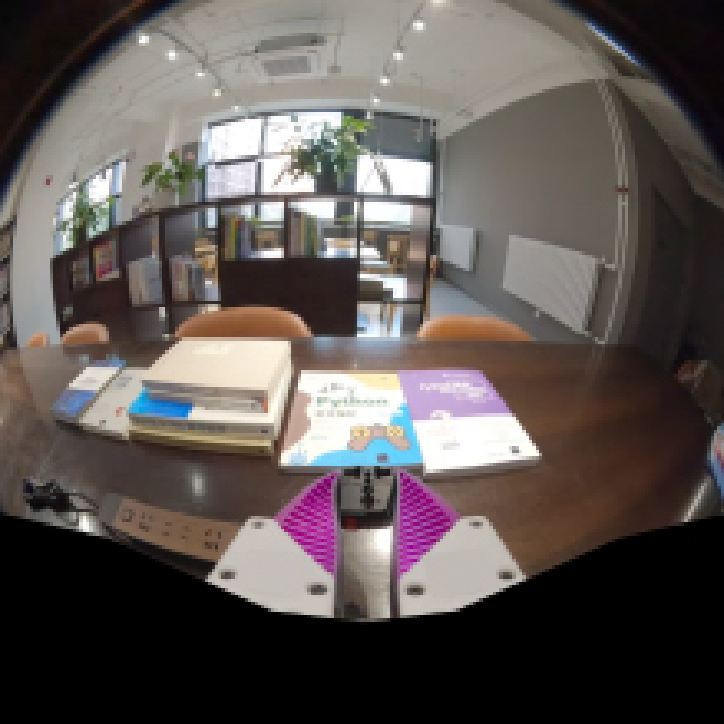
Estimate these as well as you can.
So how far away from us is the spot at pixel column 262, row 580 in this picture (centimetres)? 6.2 cm
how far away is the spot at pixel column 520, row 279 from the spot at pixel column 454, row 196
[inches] 103.1 in
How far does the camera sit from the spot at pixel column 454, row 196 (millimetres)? 4515 mm
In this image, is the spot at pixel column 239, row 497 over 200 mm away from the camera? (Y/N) Y
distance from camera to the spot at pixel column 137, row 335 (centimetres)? 164.9 cm
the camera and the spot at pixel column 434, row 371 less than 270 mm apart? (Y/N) N
